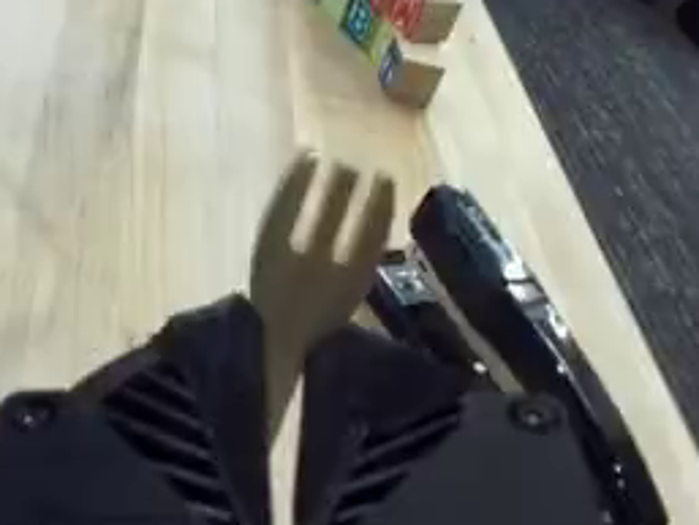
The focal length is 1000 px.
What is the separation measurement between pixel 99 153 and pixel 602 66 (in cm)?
286.6

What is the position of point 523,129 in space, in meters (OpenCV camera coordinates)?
(0.112, -0.087, 0.655)

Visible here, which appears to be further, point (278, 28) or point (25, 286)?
point (278, 28)

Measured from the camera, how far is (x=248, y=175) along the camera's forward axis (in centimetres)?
50.8

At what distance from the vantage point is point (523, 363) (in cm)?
40.0

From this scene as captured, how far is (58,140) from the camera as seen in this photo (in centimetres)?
47.4

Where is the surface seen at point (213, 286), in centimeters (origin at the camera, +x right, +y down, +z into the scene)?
(-6.0, 1.1, 43.2)

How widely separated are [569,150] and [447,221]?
2.27m

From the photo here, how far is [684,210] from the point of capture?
8.486ft

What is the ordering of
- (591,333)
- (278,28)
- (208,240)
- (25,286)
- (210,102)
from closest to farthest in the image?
(25,286) < (208,240) < (591,333) < (210,102) < (278,28)

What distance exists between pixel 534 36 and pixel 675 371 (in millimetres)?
1449

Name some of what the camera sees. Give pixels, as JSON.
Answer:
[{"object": "fork", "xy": [325, 229]}]

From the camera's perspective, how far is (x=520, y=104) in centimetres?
68.4

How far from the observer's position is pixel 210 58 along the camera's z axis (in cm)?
58.7

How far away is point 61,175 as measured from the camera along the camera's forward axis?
454mm

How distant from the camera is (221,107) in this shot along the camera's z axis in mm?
547

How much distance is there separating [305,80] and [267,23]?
6.7 cm

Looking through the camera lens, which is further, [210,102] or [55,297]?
[210,102]
